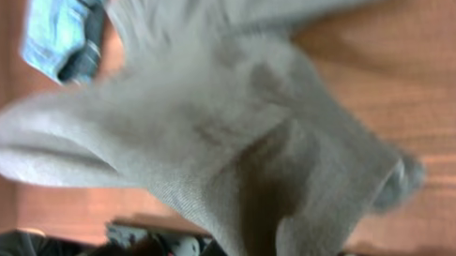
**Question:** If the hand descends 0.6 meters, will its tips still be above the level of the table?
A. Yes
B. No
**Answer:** B

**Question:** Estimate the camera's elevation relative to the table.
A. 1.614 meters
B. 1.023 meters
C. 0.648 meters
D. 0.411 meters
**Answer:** D

